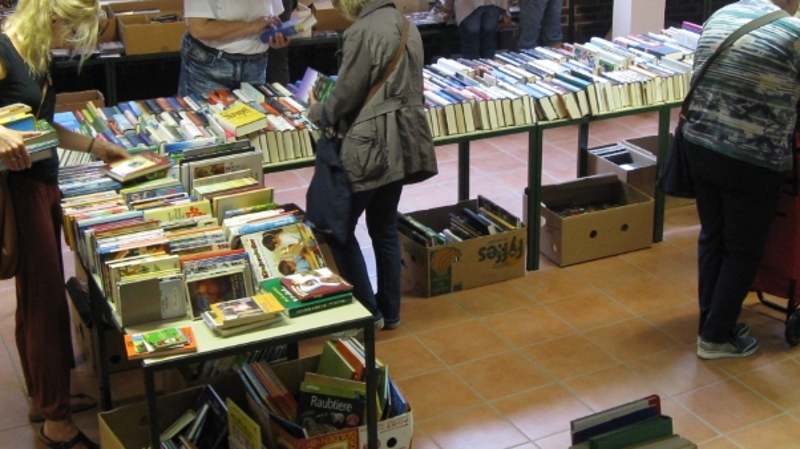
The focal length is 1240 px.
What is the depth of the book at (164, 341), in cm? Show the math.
Opposite edges: (125, 348), (194, 336)
True size ≈ 21.5 cm
Apparent size = √((194 − 125)² + (348 − 336)²) = 70 px
Distance from the camera = focal length × true size / apparent size = 1240 × 21.5 / 70 = 380.9 cm
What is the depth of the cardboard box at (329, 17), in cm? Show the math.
Opposite edges: (316, 21), (352, 21)
True size ≈ 24.6 cm
Apparent size = 352 − 316 = 36 px
Distance from the camera = focal length × true size / apparent size = 1240 × 24.6 / 36 = 847.3 cm
